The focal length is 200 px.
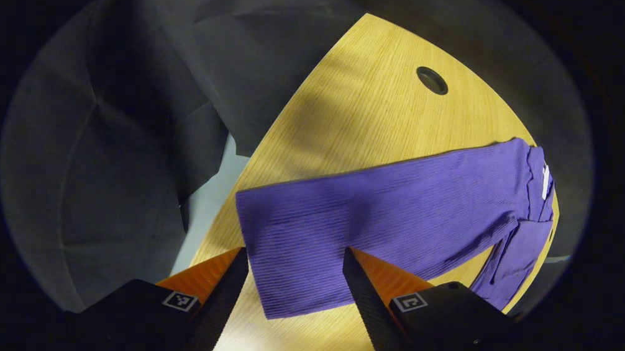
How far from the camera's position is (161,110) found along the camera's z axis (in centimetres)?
41.0

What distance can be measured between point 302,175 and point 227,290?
119mm

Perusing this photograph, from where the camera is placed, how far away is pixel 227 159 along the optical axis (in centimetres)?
89.2

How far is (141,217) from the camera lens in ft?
1.354

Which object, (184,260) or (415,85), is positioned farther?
(184,260)

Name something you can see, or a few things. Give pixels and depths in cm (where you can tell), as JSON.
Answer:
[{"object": "wooden table", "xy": [369, 101], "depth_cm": 19.9}, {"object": "purple ribbed garment", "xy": [394, 213], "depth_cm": 17.3}, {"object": "white tag", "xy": [545, 180]}]

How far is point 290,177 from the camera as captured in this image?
0.557 feet

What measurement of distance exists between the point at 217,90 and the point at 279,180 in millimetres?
467

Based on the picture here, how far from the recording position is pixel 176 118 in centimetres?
48.0

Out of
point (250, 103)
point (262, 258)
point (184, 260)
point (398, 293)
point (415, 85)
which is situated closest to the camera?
point (398, 293)

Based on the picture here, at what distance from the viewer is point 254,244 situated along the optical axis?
14.8cm

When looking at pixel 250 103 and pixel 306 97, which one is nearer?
pixel 306 97

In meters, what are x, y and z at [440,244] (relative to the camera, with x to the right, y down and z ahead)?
(0.143, 0.085, 0.173)

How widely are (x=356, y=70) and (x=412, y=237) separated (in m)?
0.220

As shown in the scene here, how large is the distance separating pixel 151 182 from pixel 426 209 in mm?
649

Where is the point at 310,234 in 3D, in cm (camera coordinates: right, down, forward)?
(-0.1, 5.5, 15.7)

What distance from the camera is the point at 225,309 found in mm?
82

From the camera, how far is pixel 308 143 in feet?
0.588
